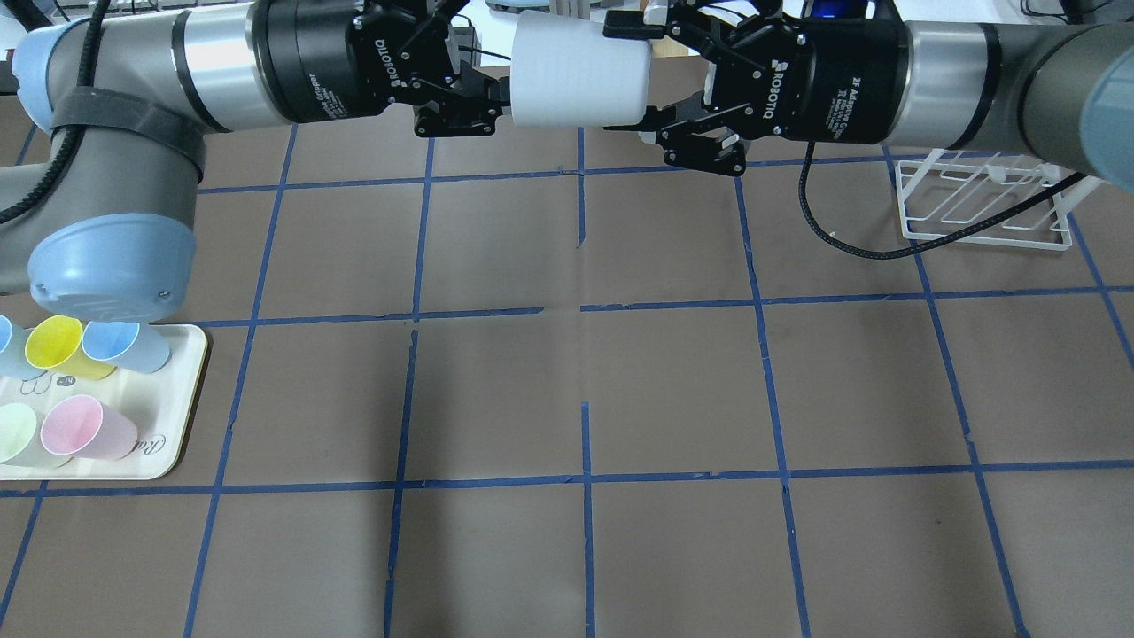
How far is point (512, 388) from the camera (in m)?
0.84
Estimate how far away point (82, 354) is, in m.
0.81
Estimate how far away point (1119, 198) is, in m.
0.91
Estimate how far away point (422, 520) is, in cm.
77.3
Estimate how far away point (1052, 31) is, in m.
0.35
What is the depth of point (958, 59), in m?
0.35
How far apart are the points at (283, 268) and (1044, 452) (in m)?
1.07
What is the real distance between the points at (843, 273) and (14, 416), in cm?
112.6
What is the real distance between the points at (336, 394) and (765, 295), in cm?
61.4
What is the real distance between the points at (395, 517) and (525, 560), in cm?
17.3
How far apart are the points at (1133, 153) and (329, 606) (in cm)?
82.5
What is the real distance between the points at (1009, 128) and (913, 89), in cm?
6.3
